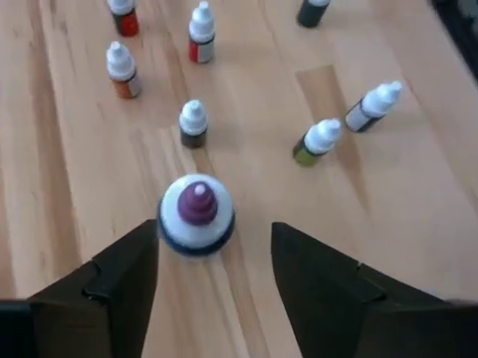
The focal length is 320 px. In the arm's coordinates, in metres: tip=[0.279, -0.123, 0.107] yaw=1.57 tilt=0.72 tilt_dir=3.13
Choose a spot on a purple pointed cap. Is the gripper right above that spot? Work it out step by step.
Purple pointed cap: at (196, 200)
Going straight down, the gripper lands at: (218, 244)
Offset right in the image ≈ -0.009 m
Offset up in the image ≈ 0.012 m
Image right, in the arm's axes = (cos(yaw), sin(yaw)) = (cos(1.57), sin(1.57)) = (0.001, 1.000)
Image up, in the arm's axes = (-sin(yaw), cos(yaw)) = (-1.000, 0.001)
Move = offset right × image right + offset up × image up = -0.009 × (0.001, 1.000) + 0.012 × (-1.000, 0.001) = (-0.012, -0.009) m
Goal = tip + move = (0.279, -0.123) + (-0.012, -0.009) = (0.267, -0.132) m
Length of the move = √((-0.012)² + (-0.009)²) = 0.015 m
Lined up (within 0.02 m)? 0.015 < 0.02, so yes
